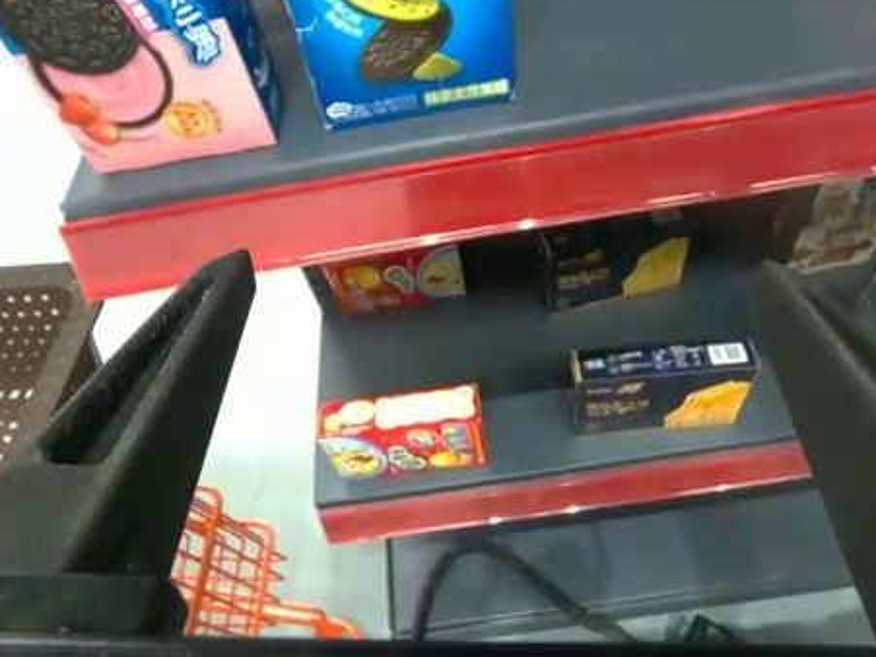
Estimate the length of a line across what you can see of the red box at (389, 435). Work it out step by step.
True span ~ 16.7 cm
Opposite edges: (321, 444), (483, 423)
Apparent span = sqrt((483 - 321)**2 + (444 - 423)**2) = 163 px
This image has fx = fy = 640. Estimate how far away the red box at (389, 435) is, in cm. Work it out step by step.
Distance = focal length * true span / apparent span = 640 * 16.7 / 163 = 65.6 cm
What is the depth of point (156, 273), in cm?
31.9
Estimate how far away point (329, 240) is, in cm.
30.8
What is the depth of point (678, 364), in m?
0.607
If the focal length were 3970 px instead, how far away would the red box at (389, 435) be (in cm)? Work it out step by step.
Distance = focal length * true span / apparent span = 3970 * 16.7 / 163 = 406.7 cm
